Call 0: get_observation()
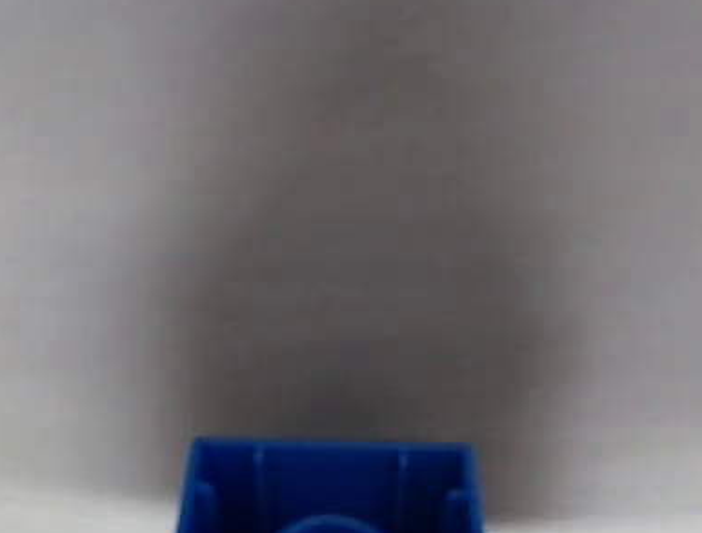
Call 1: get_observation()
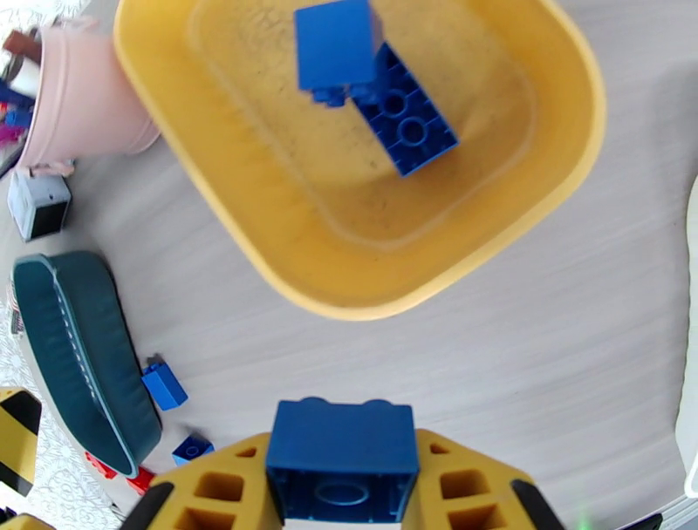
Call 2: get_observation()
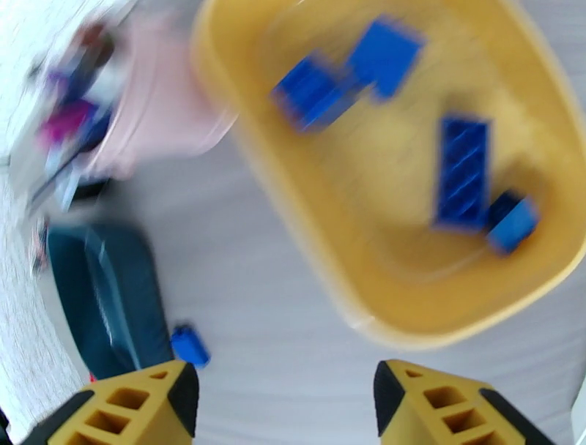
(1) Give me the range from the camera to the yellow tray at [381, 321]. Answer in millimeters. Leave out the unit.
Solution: 149
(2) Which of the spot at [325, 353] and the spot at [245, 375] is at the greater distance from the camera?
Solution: spot at [245, 375]
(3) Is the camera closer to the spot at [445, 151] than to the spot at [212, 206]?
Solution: Yes.
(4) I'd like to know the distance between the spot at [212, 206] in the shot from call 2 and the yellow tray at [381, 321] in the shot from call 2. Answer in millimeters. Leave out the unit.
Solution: 161
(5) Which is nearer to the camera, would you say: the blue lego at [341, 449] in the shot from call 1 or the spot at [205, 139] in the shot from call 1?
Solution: blue lego at [341, 449] in the shot from call 1
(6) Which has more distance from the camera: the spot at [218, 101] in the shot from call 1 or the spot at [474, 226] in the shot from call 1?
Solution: spot at [218, 101] in the shot from call 1
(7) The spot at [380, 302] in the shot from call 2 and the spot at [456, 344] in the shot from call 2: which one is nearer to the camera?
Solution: spot at [380, 302] in the shot from call 2
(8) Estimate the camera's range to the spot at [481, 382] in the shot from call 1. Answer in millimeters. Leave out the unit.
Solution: 204
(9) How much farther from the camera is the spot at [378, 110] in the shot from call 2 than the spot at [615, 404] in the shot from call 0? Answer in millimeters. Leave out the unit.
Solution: 86
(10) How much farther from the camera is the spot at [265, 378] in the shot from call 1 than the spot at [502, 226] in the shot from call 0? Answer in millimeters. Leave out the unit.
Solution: 172
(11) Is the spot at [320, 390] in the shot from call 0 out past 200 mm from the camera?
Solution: No.
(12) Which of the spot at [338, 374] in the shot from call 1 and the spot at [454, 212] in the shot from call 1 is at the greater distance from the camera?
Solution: spot at [338, 374] in the shot from call 1
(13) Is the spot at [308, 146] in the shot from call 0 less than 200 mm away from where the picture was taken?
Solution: Yes.
